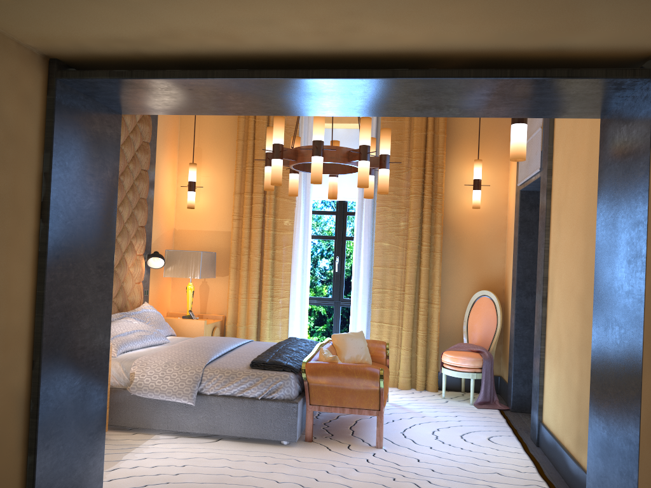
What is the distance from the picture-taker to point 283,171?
6.50m

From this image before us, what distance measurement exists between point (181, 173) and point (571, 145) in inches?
178

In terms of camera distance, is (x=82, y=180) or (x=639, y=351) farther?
(x=82, y=180)

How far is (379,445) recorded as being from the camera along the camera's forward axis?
13.7 feet

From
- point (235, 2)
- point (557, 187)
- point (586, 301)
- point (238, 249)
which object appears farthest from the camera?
point (238, 249)

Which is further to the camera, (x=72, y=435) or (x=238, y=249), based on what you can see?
(x=238, y=249)

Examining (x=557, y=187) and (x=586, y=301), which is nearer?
(x=586, y=301)

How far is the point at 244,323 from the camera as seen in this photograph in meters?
6.48

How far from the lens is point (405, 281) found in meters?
6.31

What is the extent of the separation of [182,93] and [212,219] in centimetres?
424

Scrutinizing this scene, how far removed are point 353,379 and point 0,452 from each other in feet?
7.91

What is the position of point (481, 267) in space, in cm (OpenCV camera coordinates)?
(175, 13, 633)

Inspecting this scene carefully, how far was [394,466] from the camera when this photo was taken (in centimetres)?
380

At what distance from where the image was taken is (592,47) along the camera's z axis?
6.85 ft

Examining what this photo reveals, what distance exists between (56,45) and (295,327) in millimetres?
4527

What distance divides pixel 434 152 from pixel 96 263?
434cm

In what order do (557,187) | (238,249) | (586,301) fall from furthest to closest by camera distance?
(238,249), (557,187), (586,301)

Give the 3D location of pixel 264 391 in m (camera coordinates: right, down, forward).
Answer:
(-0.45, 1.00, 4.13)

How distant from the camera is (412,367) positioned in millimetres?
6281

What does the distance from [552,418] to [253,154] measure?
4.20 metres

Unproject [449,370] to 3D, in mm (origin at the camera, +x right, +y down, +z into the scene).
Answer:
(1265, 1171, 5739)

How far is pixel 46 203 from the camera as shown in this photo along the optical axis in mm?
2457

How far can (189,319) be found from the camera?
6.10m
